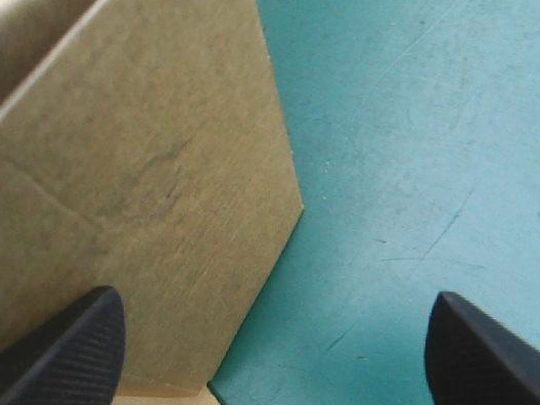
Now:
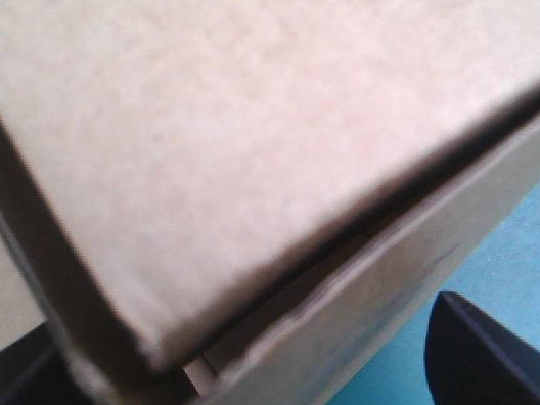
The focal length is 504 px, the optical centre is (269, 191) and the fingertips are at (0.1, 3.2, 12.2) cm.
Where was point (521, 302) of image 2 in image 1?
[360, 228]
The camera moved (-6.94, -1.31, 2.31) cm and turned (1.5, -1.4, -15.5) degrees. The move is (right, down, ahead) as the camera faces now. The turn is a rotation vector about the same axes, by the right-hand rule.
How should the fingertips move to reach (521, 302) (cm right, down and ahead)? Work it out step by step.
Same point in image 1: (360, 228)
Lens distortion: small
Without the rotation = (360, 228) rotated by (-1.5, 1.4, 15.5) degrees = (358, 266)
Disparity in x = 358 - 521 = -163 px
Pixels from centre = 358 - 269 = 89 px
Depth = (focal length × move right - pixels from centre × move ahead) / disparity = (504 × (-6.94) - 89 × 2.31) / (-163) = (-3497.76 - 205.59) / (-163) = -3703.35 / (-163) = 22.7 cm
Right of the camera ≈ 11.2 cm
Down from the camera ≈ 4.9 cm
Offset = (right, down, depth) - fingertips = (11.2, 4.9, 22.7) - (0.1, 3.2, 12.2) = (11.1, 1.7, 10.5) cm
Would closing now pinch that exact spot? no
